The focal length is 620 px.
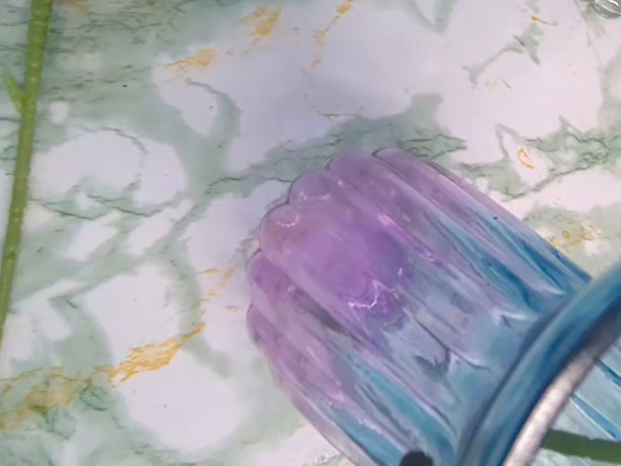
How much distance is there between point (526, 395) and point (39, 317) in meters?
0.241

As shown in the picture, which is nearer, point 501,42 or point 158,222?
point 158,222

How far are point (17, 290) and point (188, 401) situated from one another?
0.079 meters

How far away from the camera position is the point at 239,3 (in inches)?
11.30

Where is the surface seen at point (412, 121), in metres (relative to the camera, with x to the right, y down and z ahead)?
(0.052, -0.053, 0.302)

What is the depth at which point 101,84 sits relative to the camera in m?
0.280

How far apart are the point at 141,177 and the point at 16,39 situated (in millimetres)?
70

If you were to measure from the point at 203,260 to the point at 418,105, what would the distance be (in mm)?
120

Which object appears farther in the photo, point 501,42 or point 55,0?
point 501,42

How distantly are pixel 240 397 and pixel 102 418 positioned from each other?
0.053 m

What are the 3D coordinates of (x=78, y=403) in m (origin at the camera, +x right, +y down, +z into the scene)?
(-0.087, 0.060, 0.286)

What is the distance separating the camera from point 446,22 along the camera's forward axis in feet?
0.994

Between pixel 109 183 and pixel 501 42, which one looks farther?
pixel 501 42

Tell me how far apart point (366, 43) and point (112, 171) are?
124 millimetres

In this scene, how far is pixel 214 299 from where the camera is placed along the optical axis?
0.959 ft

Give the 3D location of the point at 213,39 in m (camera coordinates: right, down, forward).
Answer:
(-0.041, -0.083, 0.286)

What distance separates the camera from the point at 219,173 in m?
0.290

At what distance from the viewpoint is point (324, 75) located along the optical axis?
0.295 metres

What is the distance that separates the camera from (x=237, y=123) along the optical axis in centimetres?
29.0

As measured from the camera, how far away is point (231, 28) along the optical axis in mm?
287

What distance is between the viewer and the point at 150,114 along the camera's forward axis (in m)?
0.283
